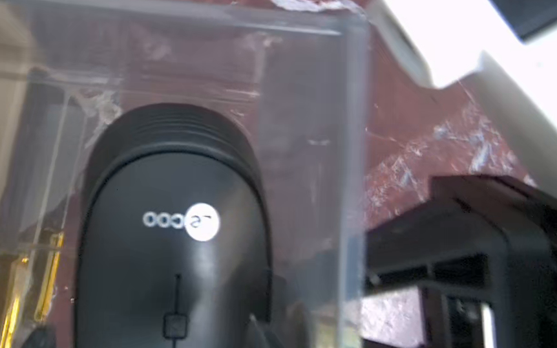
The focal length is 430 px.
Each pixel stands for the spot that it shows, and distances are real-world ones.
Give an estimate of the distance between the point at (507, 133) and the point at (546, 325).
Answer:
approx. 2.0 in
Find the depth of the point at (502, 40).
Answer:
approx. 5.3 in
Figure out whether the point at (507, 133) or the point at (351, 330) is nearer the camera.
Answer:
the point at (351, 330)
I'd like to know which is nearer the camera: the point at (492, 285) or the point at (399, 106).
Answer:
the point at (492, 285)
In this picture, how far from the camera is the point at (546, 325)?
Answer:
approx. 5.7 in
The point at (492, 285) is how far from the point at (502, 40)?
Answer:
approx. 2.4 in
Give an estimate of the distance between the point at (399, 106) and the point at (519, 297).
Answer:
approx. 9.0 in
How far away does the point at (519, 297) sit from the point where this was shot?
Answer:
approx. 5.6 in
